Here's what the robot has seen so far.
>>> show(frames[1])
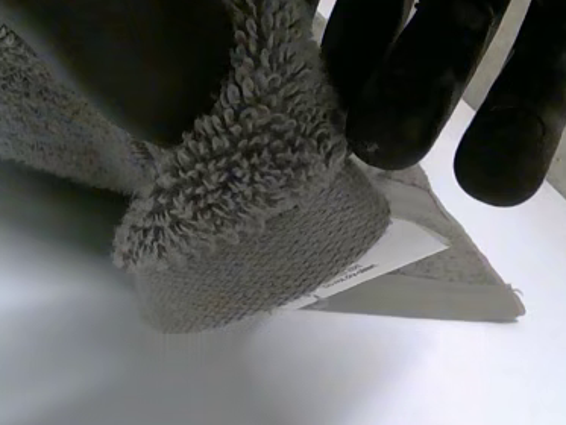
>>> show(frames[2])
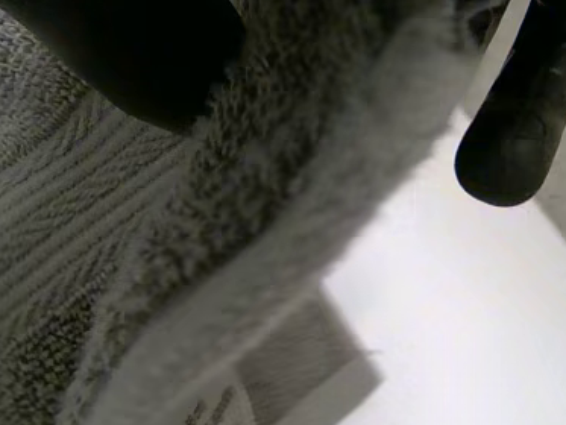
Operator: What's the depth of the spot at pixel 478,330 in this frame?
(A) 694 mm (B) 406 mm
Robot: B
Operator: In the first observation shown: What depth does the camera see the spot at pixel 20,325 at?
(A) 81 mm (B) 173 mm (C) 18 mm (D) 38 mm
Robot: B
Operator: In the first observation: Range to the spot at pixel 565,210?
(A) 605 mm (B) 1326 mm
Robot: A
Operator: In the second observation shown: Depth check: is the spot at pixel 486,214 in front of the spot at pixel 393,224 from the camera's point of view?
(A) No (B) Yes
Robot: A
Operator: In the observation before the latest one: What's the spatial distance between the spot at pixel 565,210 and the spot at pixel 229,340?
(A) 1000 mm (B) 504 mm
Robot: B
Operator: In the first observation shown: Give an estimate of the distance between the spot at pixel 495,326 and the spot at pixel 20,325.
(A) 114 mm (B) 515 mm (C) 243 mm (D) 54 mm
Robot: C
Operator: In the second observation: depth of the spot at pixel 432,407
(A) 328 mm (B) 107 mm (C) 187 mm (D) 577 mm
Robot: A
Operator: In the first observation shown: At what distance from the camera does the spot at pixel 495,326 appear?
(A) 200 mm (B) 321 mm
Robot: B
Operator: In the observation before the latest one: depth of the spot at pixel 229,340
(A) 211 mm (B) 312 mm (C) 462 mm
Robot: A
